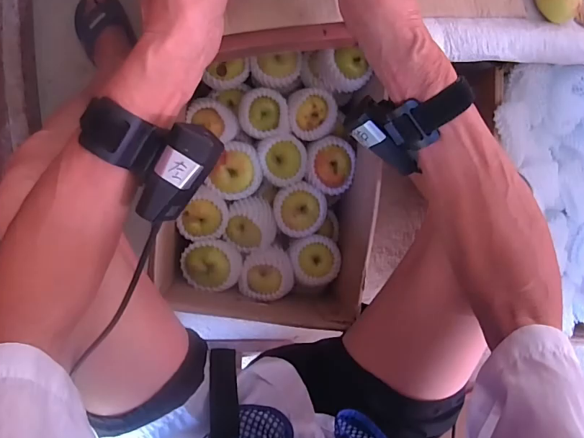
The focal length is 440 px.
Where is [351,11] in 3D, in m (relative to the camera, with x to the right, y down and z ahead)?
(0.045, -0.143, 0.282)

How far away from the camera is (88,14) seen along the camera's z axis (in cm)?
68.0

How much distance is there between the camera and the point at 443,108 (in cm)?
29.0

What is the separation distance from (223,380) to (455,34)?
1.417 ft

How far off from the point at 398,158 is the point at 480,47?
0.478ft

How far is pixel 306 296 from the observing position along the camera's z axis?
2.277 feet

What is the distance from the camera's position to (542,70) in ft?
1.718

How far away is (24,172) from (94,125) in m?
0.116

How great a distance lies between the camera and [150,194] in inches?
10.97

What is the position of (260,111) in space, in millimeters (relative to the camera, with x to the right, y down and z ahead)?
(-43, -151, 612)

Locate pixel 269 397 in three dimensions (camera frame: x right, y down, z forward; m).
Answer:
(-0.021, 0.197, 0.462)

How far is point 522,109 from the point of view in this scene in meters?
0.553

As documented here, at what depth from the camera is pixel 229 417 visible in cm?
41.9

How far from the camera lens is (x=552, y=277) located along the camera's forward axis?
30.5 centimetres

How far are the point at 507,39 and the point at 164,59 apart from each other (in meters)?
0.326

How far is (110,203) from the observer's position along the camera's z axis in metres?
0.279
